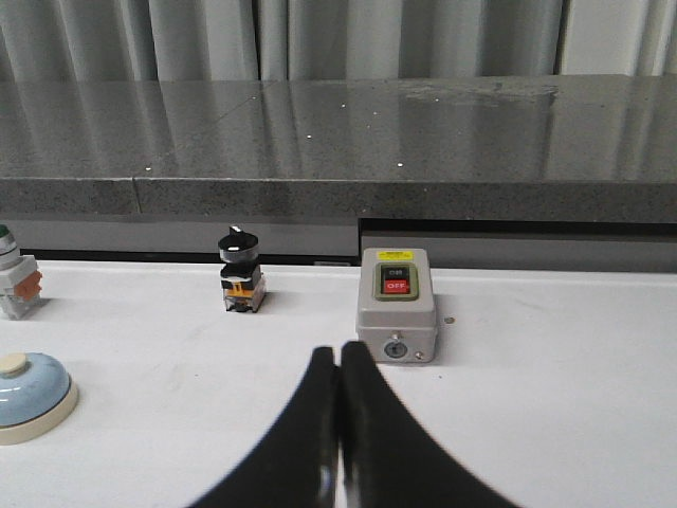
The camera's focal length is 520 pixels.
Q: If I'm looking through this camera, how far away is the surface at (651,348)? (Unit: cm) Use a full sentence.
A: From the lens, the surface at (651,348) is about 40.5 centimetres away.
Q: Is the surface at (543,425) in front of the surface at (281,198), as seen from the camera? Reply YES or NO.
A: YES
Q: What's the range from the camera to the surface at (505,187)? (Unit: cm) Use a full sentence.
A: The surface at (505,187) lies at roughly 47.2 centimetres from the camera.
